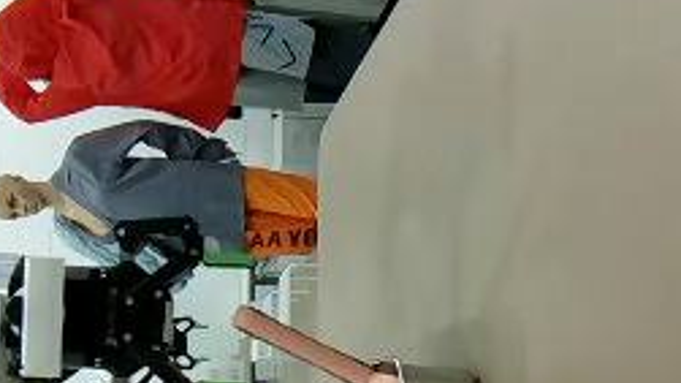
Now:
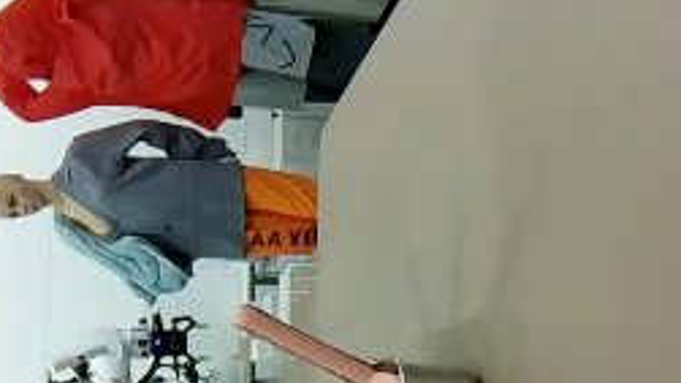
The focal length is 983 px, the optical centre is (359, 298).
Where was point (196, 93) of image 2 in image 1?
[196, 93]
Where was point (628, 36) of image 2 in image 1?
[627, 38]
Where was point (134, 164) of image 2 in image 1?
[134, 165]
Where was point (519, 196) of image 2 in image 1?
[519, 197]
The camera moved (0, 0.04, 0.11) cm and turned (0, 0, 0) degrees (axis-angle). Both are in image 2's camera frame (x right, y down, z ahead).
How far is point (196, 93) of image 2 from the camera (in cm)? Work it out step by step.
In image 1: (196, 93)
Lens distortion: small
Without the rotation = (196, 93) rotated by (0, 0, 0) degrees = (196, 93)
Disparity in x = 196 - 196 = 0 px, too small to triangulate
Estimated depth: about 338.1 cm
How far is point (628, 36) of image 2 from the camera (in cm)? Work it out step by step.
In image 1: (627, 38)
Lens distortion: too large to triangulate
Estimated depth: about 45.3 cm
